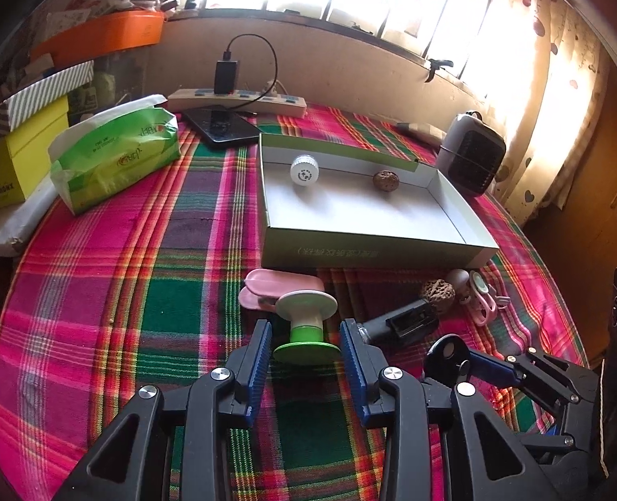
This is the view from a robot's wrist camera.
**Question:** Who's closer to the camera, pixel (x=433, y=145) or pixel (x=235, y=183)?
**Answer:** Pixel (x=235, y=183), I think.

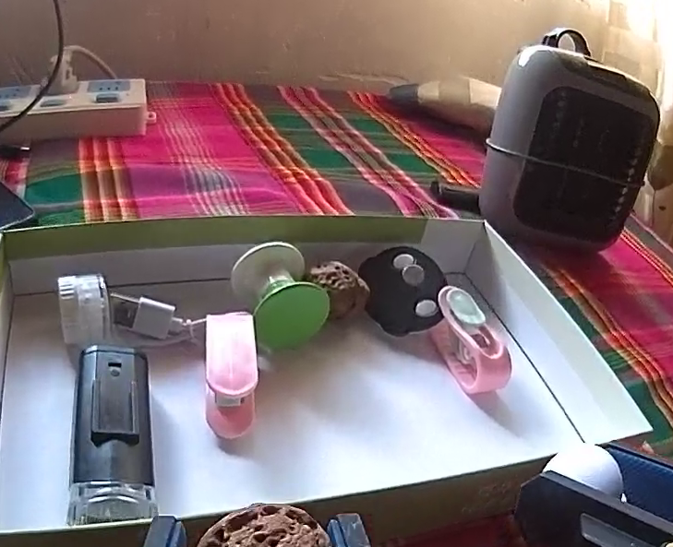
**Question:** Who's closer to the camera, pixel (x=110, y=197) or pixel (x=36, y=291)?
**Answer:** Pixel (x=36, y=291), I think.

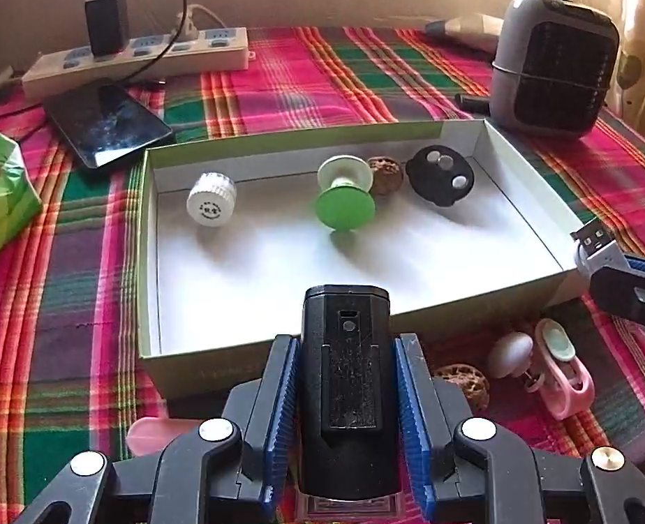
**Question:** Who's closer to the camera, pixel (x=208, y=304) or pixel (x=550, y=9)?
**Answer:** Pixel (x=208, y=304), I think.

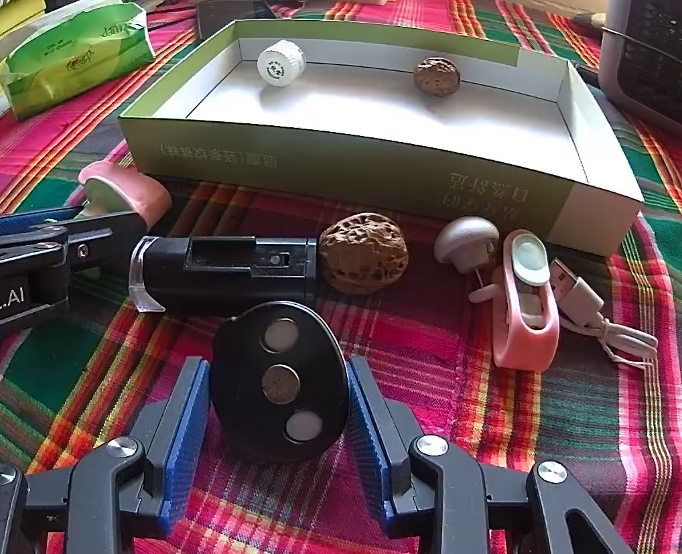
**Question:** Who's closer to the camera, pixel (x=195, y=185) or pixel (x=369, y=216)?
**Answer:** Pixel (x=369, y=216), I think.

